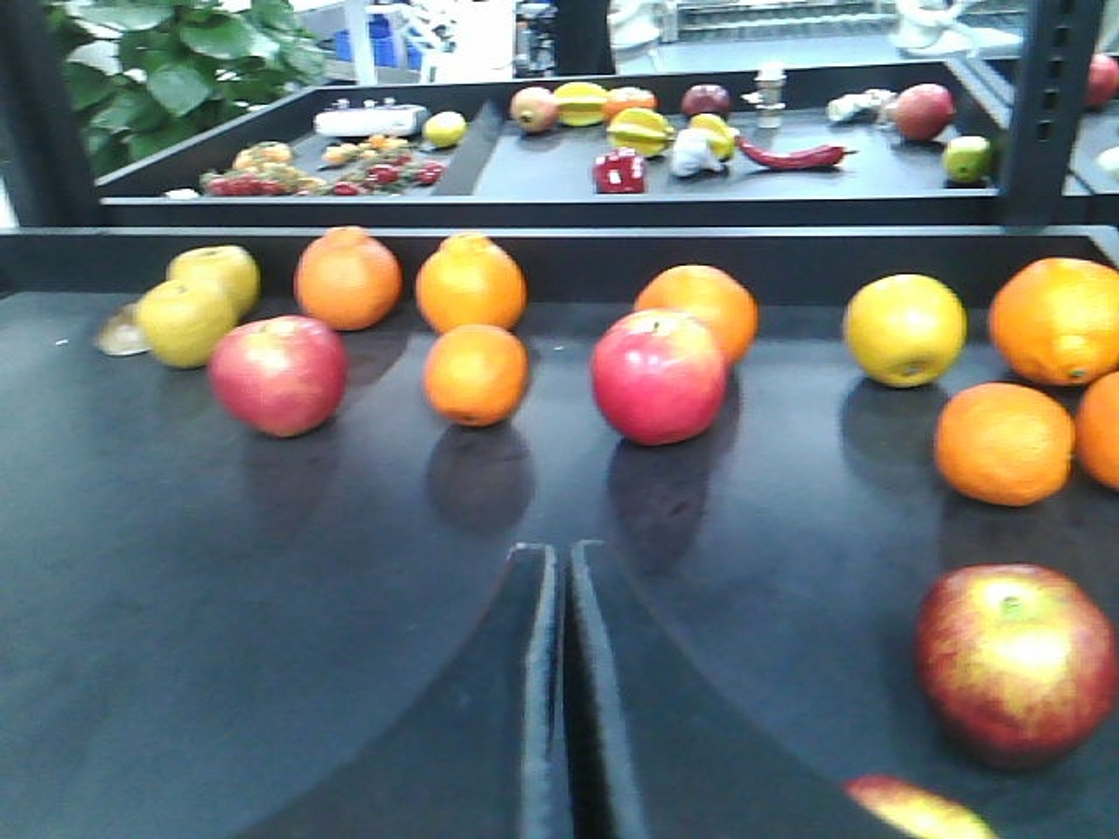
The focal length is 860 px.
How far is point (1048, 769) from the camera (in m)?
0.376
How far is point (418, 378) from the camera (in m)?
0.752
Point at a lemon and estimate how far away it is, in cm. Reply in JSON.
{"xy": [903, 322], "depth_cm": 63.1}
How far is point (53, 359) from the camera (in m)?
0.840
